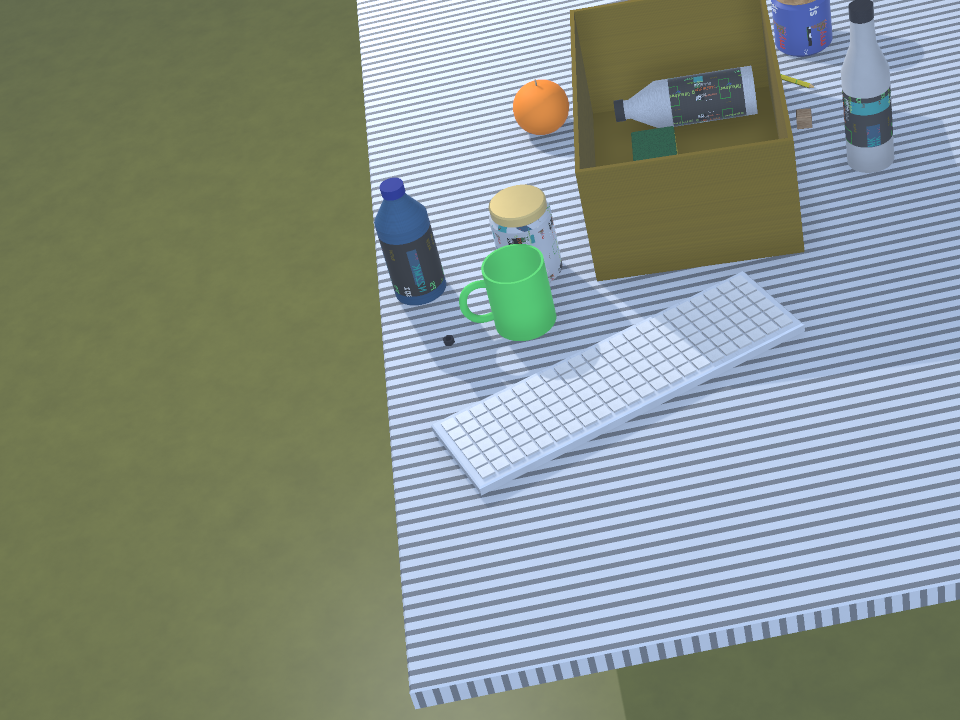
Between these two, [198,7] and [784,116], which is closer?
[784,116]

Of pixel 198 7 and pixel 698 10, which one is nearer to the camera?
pixel 698 10

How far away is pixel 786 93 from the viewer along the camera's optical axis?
2.422m

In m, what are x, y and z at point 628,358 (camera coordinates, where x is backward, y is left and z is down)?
(-2.052, -0.175, -0.002)

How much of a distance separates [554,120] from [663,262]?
35.1cm

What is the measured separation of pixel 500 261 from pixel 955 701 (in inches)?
36.99

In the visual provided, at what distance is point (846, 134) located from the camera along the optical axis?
2241 millimetres

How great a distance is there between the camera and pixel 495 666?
177.0 centimetres

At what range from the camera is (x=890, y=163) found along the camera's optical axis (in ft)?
7.393

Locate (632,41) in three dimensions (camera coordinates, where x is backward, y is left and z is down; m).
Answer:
(-2.396, -0.210, -0.438)

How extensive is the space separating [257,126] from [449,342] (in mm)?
1953

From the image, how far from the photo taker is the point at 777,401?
1.974 metres

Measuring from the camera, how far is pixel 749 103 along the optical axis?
2.357 meters

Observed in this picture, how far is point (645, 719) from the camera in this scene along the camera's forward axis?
2546 mm

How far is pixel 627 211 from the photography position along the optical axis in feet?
6.969

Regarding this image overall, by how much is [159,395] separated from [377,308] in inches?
17.71

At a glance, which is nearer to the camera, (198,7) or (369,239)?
(369,239)
